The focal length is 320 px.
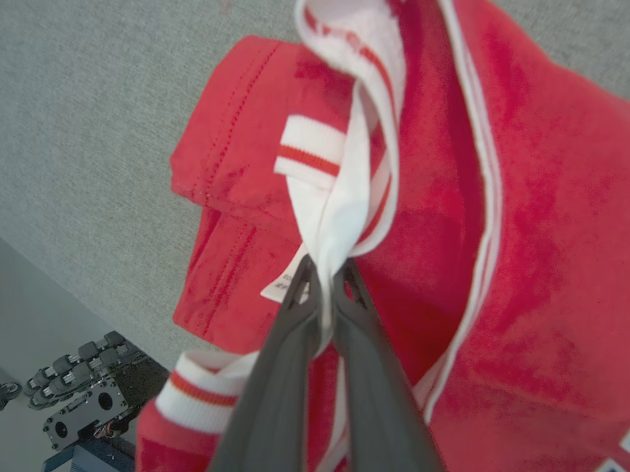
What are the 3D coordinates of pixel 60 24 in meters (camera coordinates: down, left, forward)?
(-0.124, 0.149, 0.181)

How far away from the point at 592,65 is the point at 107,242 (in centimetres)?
25.0

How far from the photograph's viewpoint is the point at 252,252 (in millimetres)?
154

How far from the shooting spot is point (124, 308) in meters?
0.20

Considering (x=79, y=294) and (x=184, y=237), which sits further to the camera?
(x=79, y=294)

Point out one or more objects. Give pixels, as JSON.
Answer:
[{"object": "jersey", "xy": [550, 262]}]

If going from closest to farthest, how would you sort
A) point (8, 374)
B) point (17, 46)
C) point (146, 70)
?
point (146, 70) < point (17, 46) < point (8, 374)

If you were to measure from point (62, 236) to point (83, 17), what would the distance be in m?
0.13

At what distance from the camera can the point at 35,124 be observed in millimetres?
193

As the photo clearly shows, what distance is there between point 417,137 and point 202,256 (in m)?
0.11

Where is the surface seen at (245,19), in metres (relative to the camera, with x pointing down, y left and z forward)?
(-0.103, 0.033, 0.153)

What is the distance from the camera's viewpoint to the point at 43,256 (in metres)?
0.21

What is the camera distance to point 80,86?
7.08 inches

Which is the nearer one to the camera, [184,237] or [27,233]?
[184,237]

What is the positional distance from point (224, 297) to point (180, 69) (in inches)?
4.63

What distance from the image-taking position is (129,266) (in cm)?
18.6

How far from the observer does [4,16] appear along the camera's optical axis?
194mm

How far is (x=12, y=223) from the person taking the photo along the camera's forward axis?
0.705 feet
